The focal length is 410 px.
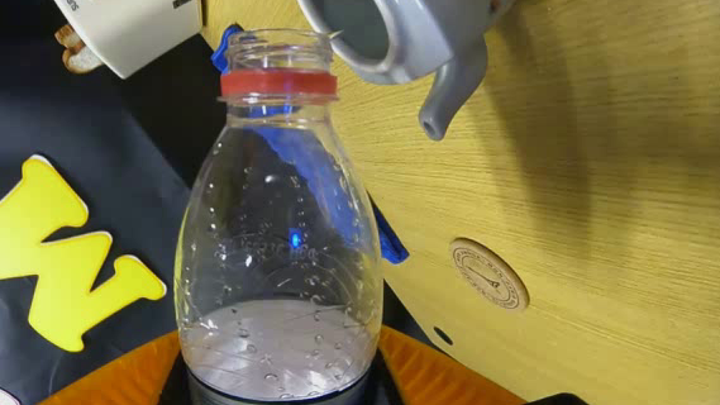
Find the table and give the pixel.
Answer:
(676, 119)

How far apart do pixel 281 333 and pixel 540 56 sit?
0.170 metres

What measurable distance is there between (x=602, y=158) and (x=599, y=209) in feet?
0.131

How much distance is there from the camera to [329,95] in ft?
0.324

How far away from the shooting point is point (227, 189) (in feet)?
0.303

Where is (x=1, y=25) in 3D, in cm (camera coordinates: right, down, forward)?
(-53.4, -29.8, 36.5)

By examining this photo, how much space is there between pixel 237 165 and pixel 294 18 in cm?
31.5

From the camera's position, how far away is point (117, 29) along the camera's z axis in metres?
0.385

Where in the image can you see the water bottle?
[279,298]

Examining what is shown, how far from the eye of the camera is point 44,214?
478mm

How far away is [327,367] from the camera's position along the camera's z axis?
9.7cm

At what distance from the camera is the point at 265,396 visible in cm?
9.1

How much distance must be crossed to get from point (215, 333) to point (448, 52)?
11.4 cm

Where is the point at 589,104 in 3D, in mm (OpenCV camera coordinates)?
(110, -47, 162)

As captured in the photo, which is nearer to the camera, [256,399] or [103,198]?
[256,399]

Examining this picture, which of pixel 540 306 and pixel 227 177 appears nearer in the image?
pixel 227 177

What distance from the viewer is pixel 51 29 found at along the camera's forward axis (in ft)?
1.348

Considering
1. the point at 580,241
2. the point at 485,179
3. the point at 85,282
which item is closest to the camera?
the point at 580,241

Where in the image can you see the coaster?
[489, 274]

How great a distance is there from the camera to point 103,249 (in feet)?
1.761
